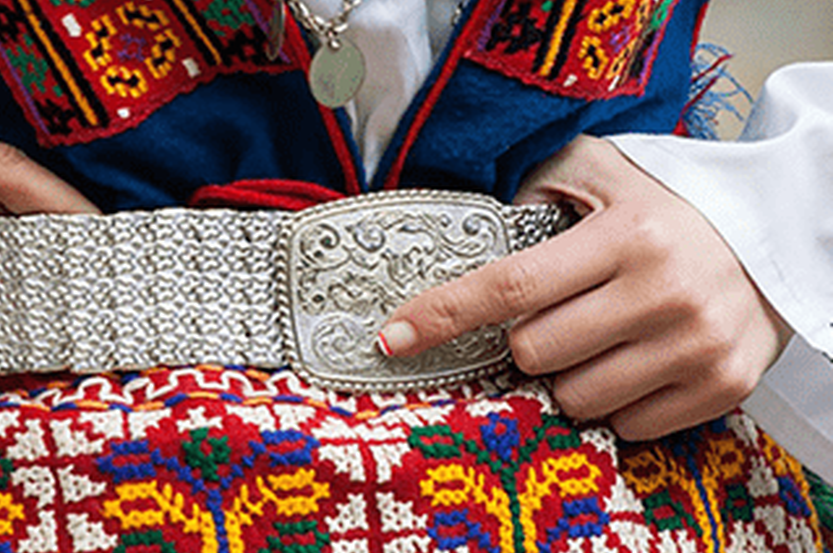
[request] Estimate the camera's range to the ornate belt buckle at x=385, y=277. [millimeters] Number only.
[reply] 891
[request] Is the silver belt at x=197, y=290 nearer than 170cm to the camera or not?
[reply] yep
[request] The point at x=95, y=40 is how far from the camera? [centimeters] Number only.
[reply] 90.3
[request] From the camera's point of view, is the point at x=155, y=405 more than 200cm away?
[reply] nope
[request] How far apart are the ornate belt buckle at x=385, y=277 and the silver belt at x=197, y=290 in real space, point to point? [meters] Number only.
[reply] 0.067
